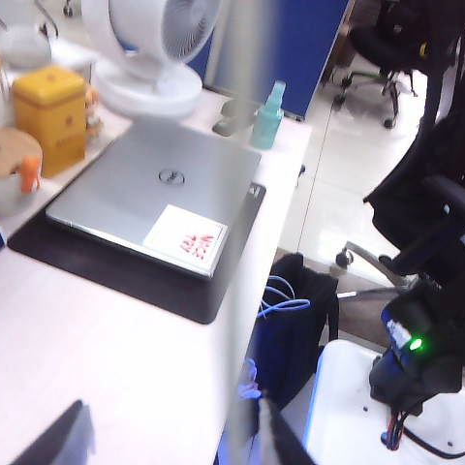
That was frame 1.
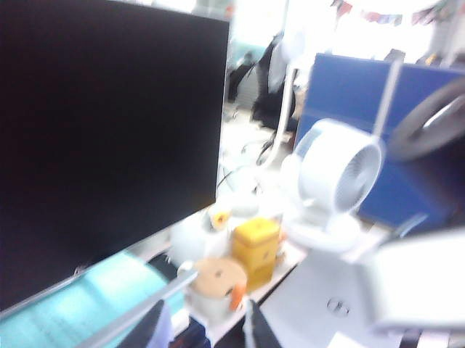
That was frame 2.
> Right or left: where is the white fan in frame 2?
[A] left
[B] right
B
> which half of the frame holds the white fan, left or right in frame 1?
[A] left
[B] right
A
